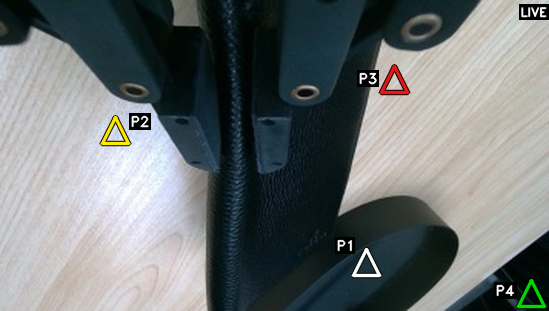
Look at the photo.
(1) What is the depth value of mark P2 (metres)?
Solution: 0.144 metres
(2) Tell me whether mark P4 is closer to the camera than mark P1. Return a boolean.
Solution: False
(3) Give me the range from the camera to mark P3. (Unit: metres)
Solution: 0.183 metres
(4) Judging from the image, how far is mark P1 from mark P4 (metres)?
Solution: 1.545 metres
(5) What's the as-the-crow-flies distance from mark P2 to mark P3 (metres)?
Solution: 0.143 metres
